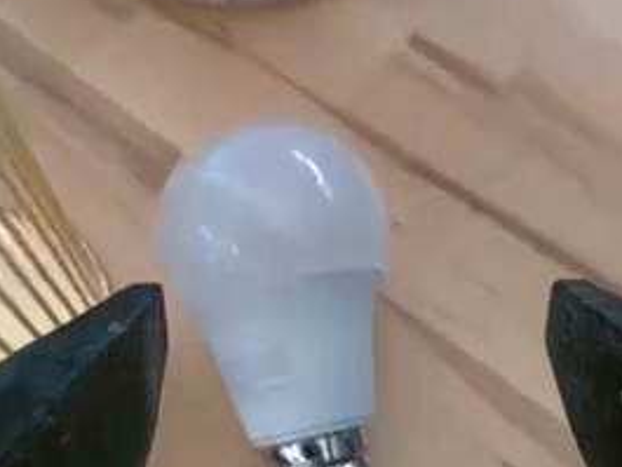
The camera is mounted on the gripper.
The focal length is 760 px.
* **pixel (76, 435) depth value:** 7 centimetres
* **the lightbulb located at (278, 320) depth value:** 17 centimetres
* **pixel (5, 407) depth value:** 7 centimetres
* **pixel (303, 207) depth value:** 17 centimetres
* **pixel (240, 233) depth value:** 17 centimetres
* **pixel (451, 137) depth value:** 23 centimetres
